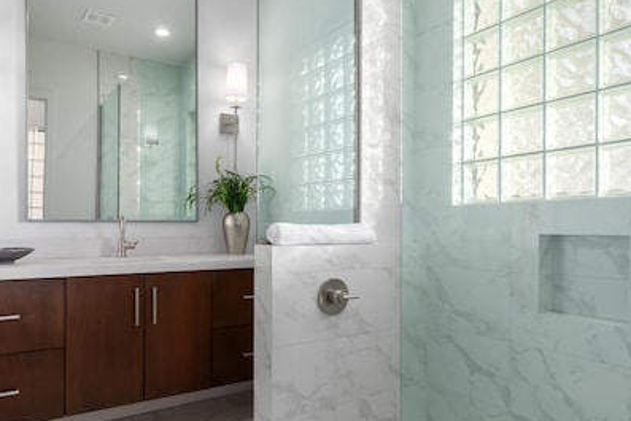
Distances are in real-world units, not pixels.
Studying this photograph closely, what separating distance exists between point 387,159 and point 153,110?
51.5 inches

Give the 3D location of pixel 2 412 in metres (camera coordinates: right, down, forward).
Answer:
(-1.14, 0.74, 1.67)

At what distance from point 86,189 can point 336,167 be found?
4.18 feet

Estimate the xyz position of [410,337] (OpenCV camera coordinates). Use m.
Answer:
(0.38, 0.52, 1.92)

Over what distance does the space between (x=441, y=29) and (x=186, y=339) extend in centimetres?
168

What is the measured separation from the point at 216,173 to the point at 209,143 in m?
0.18

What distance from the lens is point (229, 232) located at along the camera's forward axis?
8.53 ft

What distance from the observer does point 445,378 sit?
184 cm

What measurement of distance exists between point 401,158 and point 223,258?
0.97 meters

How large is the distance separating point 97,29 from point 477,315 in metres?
2.27

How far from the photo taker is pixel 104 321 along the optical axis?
187 centimetres

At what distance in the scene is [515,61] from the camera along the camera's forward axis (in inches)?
63.9

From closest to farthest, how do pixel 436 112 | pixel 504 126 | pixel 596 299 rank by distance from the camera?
pixel 596 299
pixel 504 126
pixel 436 112

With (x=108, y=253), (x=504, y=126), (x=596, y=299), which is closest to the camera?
(x=596, y=299)

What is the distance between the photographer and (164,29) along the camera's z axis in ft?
8.64

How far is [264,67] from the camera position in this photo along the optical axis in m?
2.37

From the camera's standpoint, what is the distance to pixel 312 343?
185 centimetres

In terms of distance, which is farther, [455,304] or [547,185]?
[455,304]

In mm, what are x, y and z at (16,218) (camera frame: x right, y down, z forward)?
(-1418, 40, 2211)

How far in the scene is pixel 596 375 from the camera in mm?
1421

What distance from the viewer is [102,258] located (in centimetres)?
236

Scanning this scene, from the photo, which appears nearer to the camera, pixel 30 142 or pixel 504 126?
pixel 504 126
